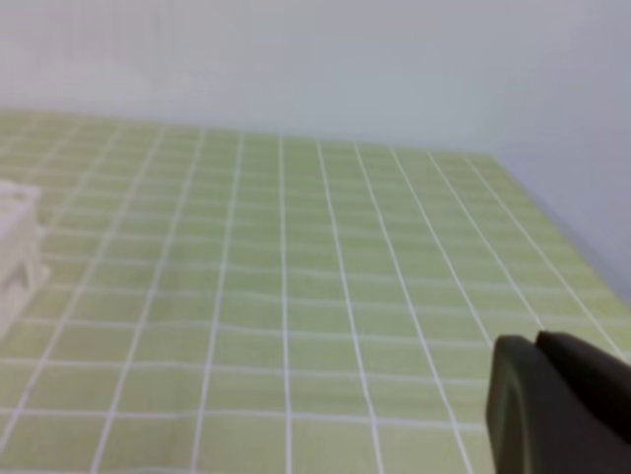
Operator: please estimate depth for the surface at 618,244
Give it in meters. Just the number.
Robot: 0.789
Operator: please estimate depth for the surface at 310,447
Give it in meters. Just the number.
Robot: 0.314
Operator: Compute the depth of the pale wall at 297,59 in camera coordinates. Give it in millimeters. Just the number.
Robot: 730
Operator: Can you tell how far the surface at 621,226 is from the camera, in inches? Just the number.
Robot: 31.7
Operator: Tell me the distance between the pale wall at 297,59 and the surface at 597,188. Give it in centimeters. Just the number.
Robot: 44.6
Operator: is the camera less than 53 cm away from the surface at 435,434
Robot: Yes
